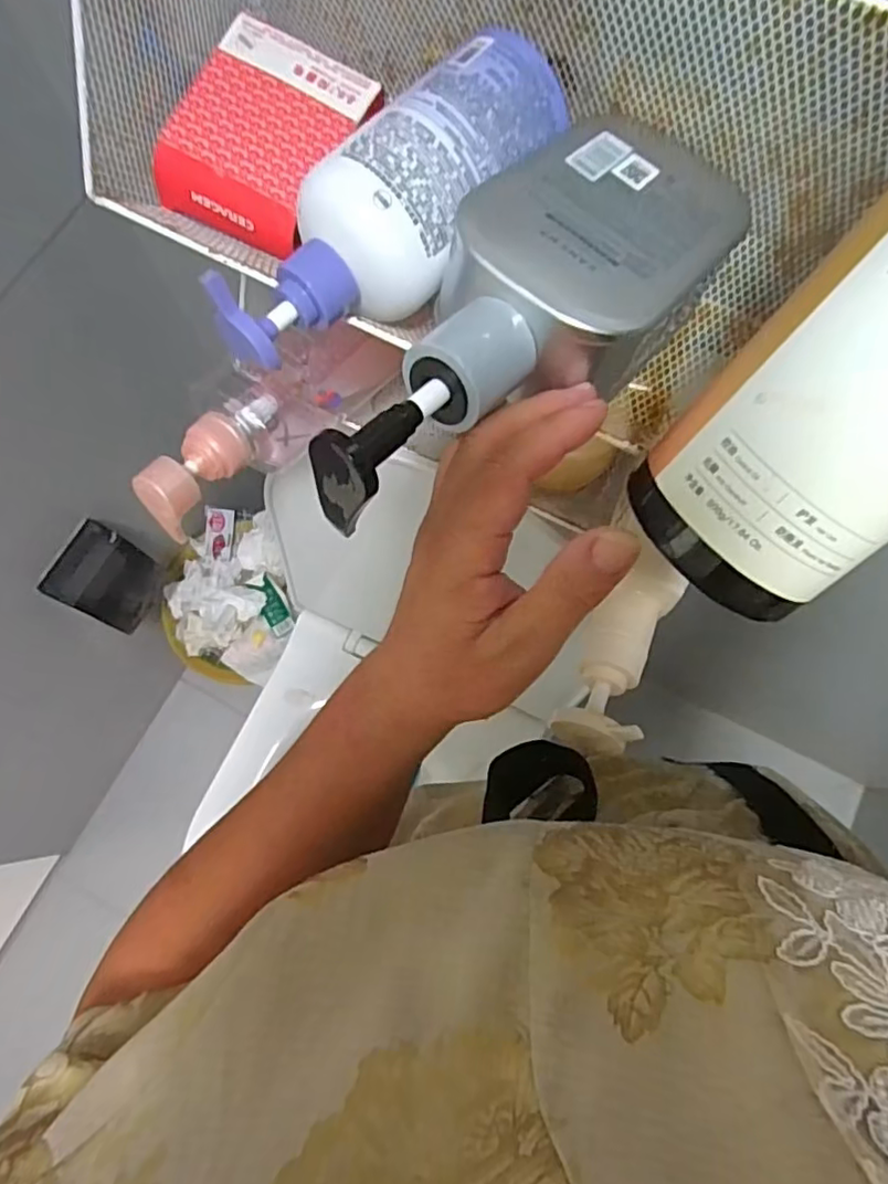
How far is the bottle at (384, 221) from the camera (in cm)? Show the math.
Edges: (235, 359), (543, 58)
True size ≈ 18.2 cm
Size in pixels = √((543 - 235)² + (359 - 58)²) = 431 px
Focal length ≈ 650 px
Depth = focal length × true size / size in pixels = 650 × 18.2 / 431 = 27.4 cm
